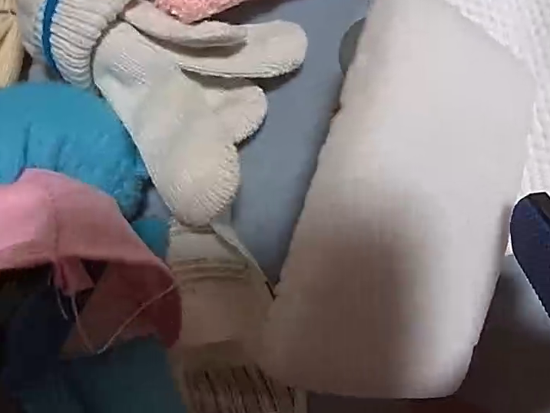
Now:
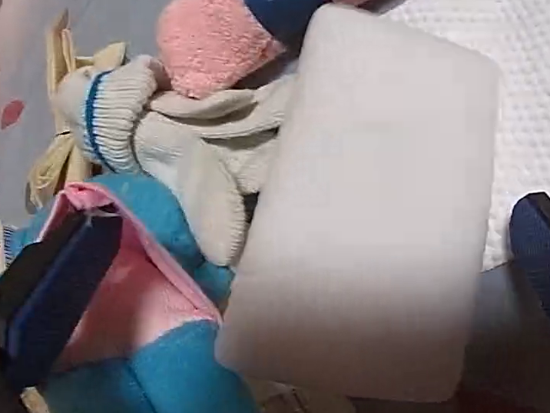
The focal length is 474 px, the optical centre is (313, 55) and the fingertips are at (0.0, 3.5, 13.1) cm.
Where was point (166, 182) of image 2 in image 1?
[117, 107]
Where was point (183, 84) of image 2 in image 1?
out of view
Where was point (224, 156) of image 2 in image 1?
[201, 95]
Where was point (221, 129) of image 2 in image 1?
[201, 63]
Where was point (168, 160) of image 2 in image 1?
[130, 83]
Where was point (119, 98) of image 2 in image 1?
out of view
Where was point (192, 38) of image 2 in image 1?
out of view
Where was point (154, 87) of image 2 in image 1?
out of view
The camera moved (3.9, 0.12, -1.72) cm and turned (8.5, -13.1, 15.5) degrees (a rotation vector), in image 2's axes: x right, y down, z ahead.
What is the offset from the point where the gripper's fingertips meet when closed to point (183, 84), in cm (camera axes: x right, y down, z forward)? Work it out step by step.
Same point in image 1: out of view, so can't triangulate
Estimated depth ≈ 18.8 cm
Right of the camera ≈ -5.3 cm
Down from the camera ≈ 1.2 cm
From the fingertips = (right, down, depth) - fingertips = (-5.3, 1.2, 18.8) - (0.0, 3.5, 13.1) = (-5.3, -2.3, 5.7) cm
Between the fingers? no
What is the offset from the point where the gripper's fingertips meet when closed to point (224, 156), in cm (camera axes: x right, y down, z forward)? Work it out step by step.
Same point in image 1: (201, 95)
Lens distortion: small
Corrected for the turn = (201, 95) rotated by (-8.5, 13.1, -15.5) degrees = (333, 179)
Shift in x = 333 - 224 = 109 px
Pixels from centre = 333 - 313 = 20 px
Depth = (focal length * move right - pixels from centre * move ahead) / shift = (474 * 3.9 - 20 * (-1.72)) / 109 = (1848.6 - (-34.4)) / 109 = 1883 / 109 = 17.3 cm
Right of the camera ≈ -3.3 cm
Down from the camera ≈ 3.8 cm
From the fingertips = (right, down, depth) - fingertips = (-3.3, 3.8, 17.3) - (0.0, 3.5, 13.1) = (-3.3, 0.3, 4.2) cm
Between the fingers? no
